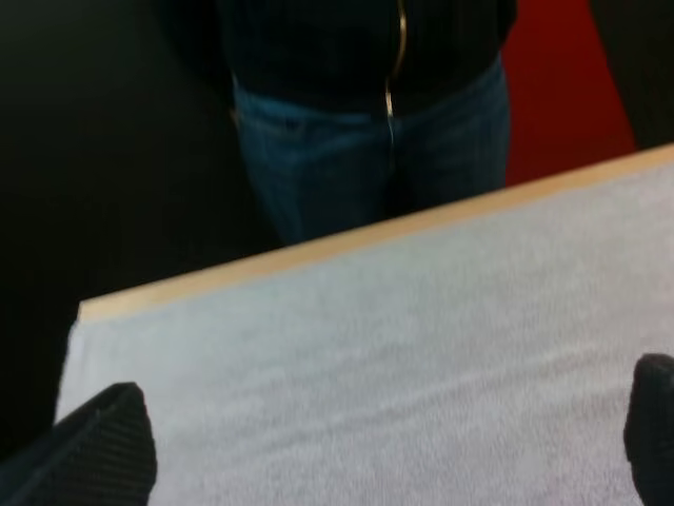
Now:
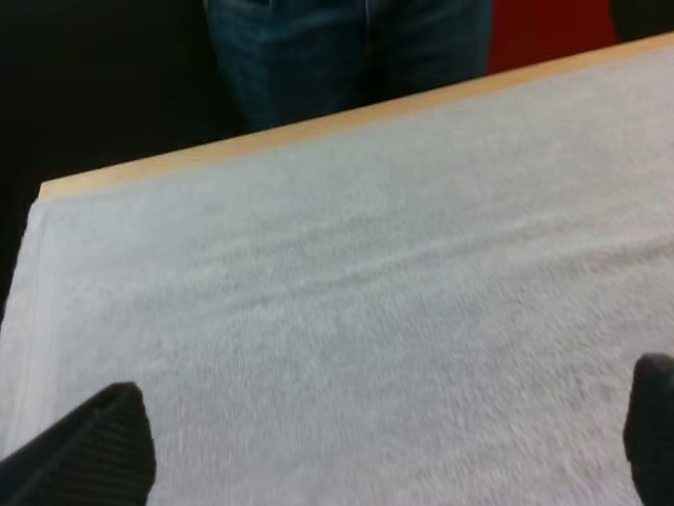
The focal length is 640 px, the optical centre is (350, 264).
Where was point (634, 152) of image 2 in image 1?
[658, 276]
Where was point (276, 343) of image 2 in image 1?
[316, 487]
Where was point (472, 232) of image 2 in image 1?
[503, 363]
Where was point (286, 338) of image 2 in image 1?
[326, 483]
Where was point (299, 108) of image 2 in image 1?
[327, 222]
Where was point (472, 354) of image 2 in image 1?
[511, 505]
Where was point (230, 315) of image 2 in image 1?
[269, 455]
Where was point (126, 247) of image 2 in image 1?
[166, 375]
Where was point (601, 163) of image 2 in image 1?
[626, 288]
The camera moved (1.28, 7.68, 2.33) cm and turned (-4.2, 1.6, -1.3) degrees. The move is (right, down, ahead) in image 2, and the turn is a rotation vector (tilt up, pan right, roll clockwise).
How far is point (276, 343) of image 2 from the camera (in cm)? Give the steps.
In image 1: (316, 487)
Lens distortion: small
Without the rotation = (316, 487) rotated by (4.2, -1.6, 1.3) degrees = (295, 435)
Shift in y = 435 - 343 = 92 px
Pixels from centre = 435 - 264 = 171 px
Depth = (focal length · move down - pixels from centre · move ahead) / shift = (640 · 7.68 - 171 · 2.33) / 92 = (4915.2 - 398.43) / 92 = 4516.77 / 92 = 49.1 cm
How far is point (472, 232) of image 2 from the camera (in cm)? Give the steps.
In image 1: (503, 363)
Lens distortion: small
Without the rotation = (503, 363) rotated by (4.2, -1.6, 1.3) degrees = (481, 318)
Shift in y = 318 - 232 = 86 px
Pixels from centre = 318 - 264 = 54 px
Depth = (focal length · move down - pixels from centre · move ahead) / shift = (640 · 7.68 - 54 · 2.33) / 86 = (4915.2 - 125.82) / 86 = 4789.38 / 86 = 55.7 cm
